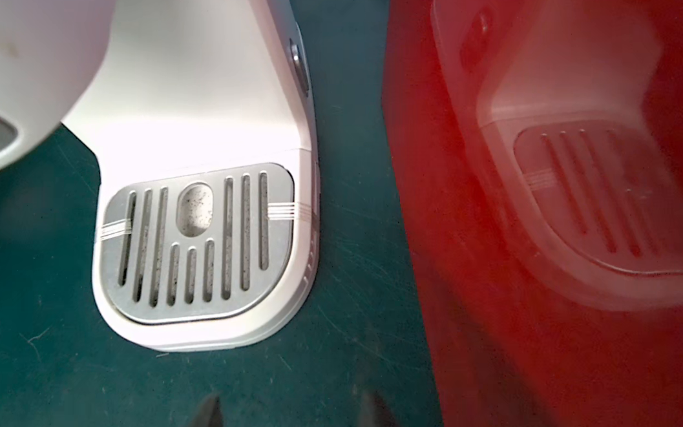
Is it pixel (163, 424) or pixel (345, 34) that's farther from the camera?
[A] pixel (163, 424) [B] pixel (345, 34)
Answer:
[B] pixel (345, 34)
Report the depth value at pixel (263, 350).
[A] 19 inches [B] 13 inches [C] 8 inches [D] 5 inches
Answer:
[C] 8 inches
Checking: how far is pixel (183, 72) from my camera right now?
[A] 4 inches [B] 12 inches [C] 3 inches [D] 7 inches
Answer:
[D] 7 inches
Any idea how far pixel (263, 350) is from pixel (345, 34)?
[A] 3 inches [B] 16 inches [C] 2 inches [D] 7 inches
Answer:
[D] 7 inches
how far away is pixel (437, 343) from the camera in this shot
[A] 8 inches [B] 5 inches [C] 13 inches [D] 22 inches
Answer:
[A] 8 inches
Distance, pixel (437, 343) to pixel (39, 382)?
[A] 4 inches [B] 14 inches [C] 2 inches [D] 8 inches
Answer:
[D] 8 inches
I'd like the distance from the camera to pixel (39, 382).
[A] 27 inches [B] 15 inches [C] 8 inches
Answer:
[C] 8 inches
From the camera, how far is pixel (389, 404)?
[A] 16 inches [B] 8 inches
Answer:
[B] 8 inches
